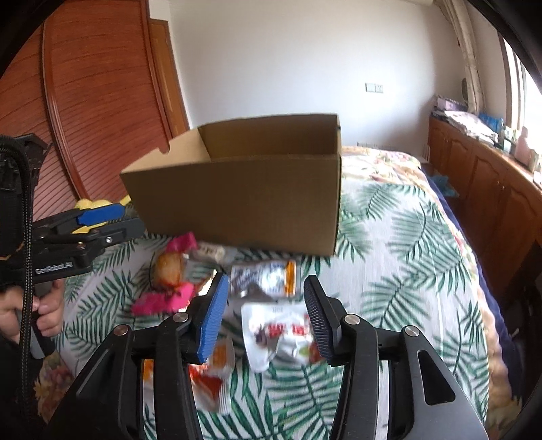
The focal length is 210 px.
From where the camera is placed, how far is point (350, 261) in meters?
0.224

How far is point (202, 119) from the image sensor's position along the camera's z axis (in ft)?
6.602

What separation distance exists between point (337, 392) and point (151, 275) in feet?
0.845

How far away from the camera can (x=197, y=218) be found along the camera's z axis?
10.02 inches

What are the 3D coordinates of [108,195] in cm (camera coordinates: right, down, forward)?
(-74.7, -13.9, 78.5)

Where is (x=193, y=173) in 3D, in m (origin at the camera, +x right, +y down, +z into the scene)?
(-0.076, -0.054, 0.207)

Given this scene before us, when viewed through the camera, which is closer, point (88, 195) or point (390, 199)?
point (390, 199)

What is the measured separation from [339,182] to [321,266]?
101 mm

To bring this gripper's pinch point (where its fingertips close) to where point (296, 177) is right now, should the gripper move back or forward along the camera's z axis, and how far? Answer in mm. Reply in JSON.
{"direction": "forward", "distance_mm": 50}

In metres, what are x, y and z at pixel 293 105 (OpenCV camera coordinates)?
(0.260, -1.115, 1.711)

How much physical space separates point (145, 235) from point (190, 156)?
186mm

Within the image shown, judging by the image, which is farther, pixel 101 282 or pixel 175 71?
pixel 175 71

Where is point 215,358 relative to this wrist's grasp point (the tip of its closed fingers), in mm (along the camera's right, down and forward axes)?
(-43, 75, 16)

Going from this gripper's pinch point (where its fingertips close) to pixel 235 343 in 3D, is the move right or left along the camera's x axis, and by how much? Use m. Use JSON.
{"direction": "left", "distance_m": 0.028}

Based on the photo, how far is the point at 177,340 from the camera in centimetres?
6.3

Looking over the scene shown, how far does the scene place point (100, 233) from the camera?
131 millimetres

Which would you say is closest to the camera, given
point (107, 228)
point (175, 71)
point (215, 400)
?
point (215, 400)

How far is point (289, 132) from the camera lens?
0.368 metres

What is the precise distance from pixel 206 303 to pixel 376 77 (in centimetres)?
206.9

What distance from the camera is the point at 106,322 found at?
0.618ft

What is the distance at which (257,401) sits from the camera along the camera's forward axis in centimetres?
12.2

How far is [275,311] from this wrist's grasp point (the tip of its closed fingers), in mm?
71

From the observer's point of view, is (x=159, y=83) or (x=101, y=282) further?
(x=159, y=83)

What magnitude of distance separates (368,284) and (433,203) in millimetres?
225

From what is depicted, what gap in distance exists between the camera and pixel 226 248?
0.877 ft

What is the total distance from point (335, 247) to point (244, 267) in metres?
0.106

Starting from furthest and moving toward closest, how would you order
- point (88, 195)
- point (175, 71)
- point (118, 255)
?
point (175, 71) → point (88, 195) → point (118, 255)
